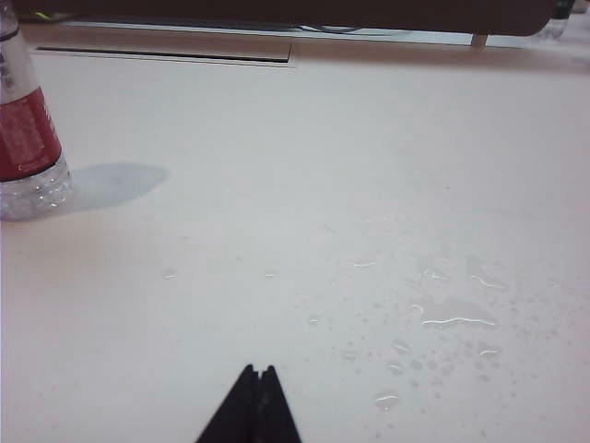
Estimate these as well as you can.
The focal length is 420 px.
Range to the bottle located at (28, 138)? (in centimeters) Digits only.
28.3
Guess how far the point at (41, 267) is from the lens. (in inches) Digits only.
10.8
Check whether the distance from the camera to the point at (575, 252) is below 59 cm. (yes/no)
yes
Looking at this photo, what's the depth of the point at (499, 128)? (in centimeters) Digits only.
47.2
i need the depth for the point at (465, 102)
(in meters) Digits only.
0.526
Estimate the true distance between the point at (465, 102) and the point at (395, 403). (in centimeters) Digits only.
42.5
